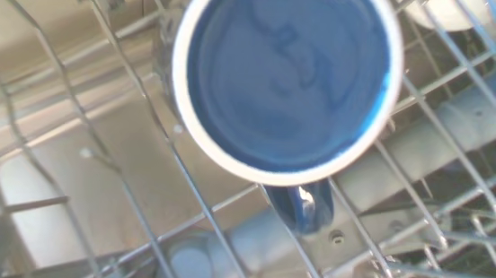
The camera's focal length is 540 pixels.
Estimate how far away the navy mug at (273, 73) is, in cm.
19.7
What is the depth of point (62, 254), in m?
0.564
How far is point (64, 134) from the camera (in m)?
0.580
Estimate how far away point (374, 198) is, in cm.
29.1
